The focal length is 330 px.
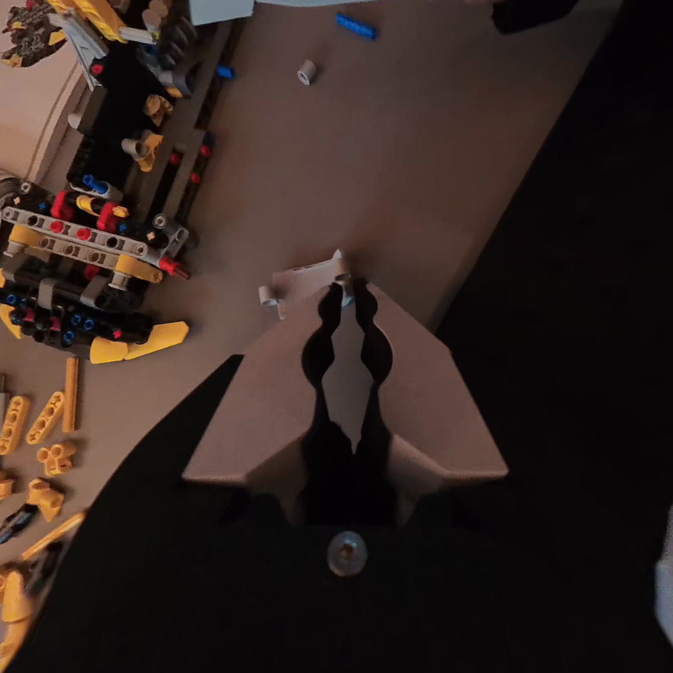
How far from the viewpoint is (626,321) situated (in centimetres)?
11.6

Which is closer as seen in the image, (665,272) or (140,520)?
(140,520)

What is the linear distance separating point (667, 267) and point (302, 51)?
8.05 inches

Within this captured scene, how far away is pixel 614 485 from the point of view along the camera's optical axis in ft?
0.366

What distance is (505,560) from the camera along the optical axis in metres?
0.049

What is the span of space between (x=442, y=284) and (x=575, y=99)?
0.101 metres

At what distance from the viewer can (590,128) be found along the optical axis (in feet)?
0.421

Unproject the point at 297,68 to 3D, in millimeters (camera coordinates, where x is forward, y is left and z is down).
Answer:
(178, 21, -149)

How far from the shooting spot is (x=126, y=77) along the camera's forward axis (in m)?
0.161

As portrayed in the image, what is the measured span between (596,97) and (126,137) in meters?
0.224

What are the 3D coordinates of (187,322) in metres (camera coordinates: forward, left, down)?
(0.177, 0.078, -0.008)

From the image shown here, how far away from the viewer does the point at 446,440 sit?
0.071 metres

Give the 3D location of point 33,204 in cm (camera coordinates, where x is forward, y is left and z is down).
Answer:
(16.9, 15.1, -6.7)

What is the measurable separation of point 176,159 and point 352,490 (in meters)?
0.192

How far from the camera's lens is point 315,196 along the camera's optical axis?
0.169m

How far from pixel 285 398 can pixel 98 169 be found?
0.163 meters

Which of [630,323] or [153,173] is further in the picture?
[153,173]

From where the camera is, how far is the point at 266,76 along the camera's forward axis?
181 mm

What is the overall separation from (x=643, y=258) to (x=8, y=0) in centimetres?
40.2

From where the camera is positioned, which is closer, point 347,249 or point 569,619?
point 569,619

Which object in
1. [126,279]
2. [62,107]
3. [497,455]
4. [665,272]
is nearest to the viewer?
[497,455]

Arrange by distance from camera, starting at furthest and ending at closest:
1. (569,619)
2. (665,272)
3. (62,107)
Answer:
(62,107) > (665,272) > (569,619)

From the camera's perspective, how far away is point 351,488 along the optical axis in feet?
0.482
